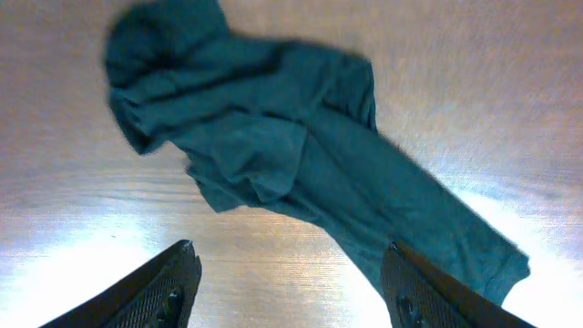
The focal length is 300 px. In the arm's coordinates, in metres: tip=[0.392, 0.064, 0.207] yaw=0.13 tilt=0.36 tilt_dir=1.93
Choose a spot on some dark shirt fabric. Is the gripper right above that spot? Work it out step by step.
Dark shirt fabric: pixel (260, 104)
Going straight down, the gripper lands at: (307, 183)
Offset right in the picture ≈ -0.043 m
Offset up in the picture ≈ 0.074 m
Picture right, in the arm's axes = (cos(yaw), sin(yaw)) = (cos(0.13), sin(0.13)) = (0.992, 0.130)
Picture up, in the arm's axes = (-sin(yaw), cos(yaw)) = (-0.130, 0.992)
Move = offset right × picture right + offset up × picture up = -0.043 × (0.992, 0.130) + 0.074 × (-0.130, 0.992) = (-0.052, 0.068) m
Goal = tip + move = (0.392, 0.064) + (-0.052, 0.068) = (0.340, 0.132) m
Length of the move = √((-0.052)² + 0.068²) = 0.086 m
Lined up (within 0.02 m)? 0.086 ≥ 0.02, so no
